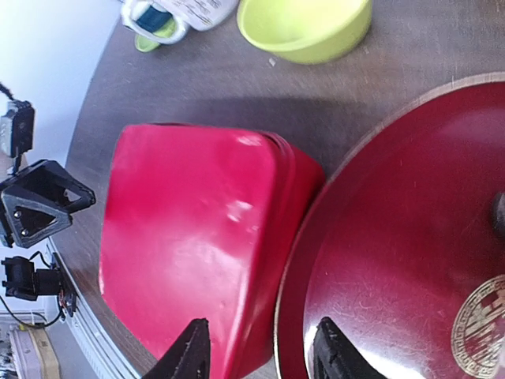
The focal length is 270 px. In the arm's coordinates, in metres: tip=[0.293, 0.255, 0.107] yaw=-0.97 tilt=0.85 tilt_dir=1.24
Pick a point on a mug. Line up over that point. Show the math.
Mug: at (200, 15)
Where the gripper would land: (338, 293)
Gap right in the image ≈ -0.115 m
Gap up in the image ≈ 0.296 m
Image right, in the arm's axes = (cos(yaw), sin(yaw)) = (cos(-0.97), sin(-0.97)) = (0.565, -0.825)
Image up, in the arm's axes = (-sin(yaw), cos(yaw)) = (0.825, 0.565)
Move = gap right · image right + gap up · image up = -0.115 · (0.565, -0.825) + 0.296 · (0.825, 0.565) = (0.179, 0.262) m
Goal = tip + move = (0.293, 0.255) + (0.179, 0.262) = (0.472, 0.517) m
Distance to move = √(0.179² + 0.262²) = 0.317 m
Lined up already (within 0.02 m)? 0.317 ≥ 0.02, so no
